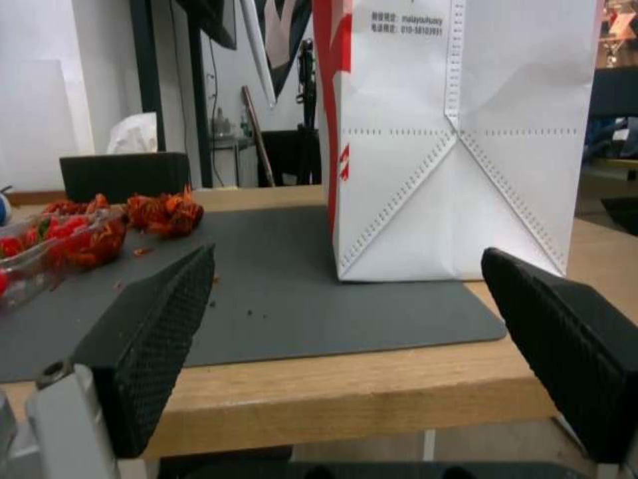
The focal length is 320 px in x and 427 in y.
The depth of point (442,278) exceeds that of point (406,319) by 0.049 metres.
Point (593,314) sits 0.078 metres from the camera.
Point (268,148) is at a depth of 2.799 metres.
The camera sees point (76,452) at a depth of 0.062 metres.
